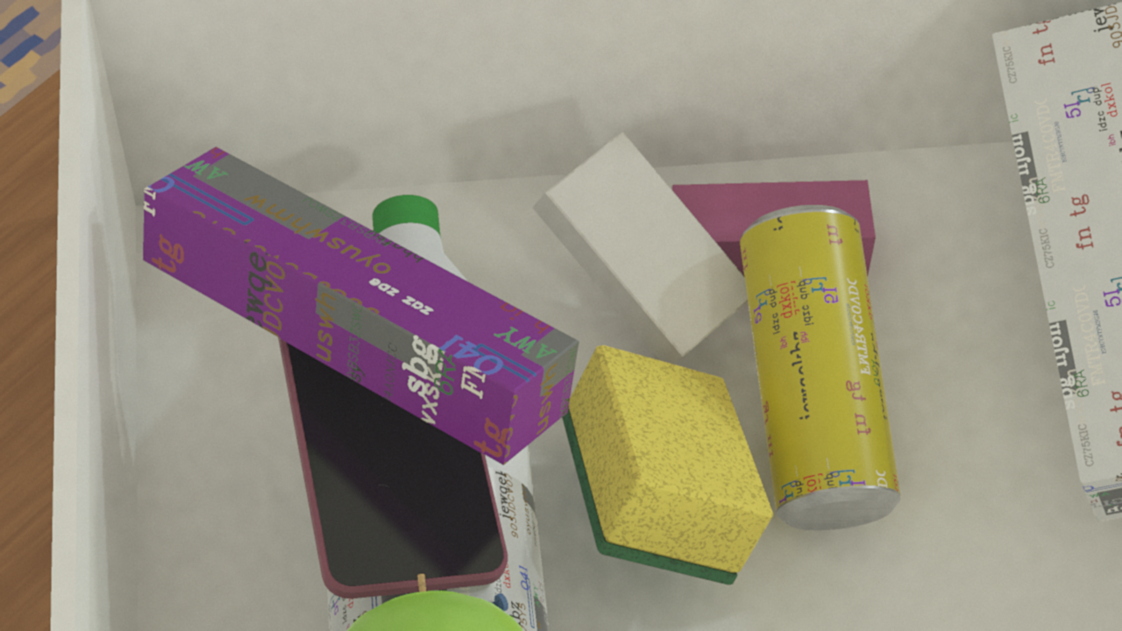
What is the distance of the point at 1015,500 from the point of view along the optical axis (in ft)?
3.50

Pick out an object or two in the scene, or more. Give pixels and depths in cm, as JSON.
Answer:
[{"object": "sponge", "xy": [664, 466], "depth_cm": 97.9}, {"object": "can", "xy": [819, 369], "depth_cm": 102.5}]

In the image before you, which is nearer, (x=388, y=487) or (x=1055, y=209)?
(x=388, y=487)

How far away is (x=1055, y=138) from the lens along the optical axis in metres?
1.03

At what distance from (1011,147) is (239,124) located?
0.37m

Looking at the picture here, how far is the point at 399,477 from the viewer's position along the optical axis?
0.96 metres

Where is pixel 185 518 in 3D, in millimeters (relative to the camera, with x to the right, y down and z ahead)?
(-164, 88, 1057)

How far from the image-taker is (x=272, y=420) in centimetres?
108.6

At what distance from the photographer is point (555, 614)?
1.03 meters

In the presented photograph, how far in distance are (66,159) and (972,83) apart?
16.97 inches

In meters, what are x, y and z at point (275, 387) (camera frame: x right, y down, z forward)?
(-0.129, 0.033, 1.095)

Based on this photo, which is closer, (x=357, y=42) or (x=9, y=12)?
(x=357, y=42)

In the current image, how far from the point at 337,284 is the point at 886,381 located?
11.39 inches

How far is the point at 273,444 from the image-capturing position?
1079 millimetres

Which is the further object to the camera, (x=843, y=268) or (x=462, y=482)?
(x=843, y=268)

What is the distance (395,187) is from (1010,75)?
0.975ft

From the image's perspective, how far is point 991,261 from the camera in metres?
1.14

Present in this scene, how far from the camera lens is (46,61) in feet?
7.46
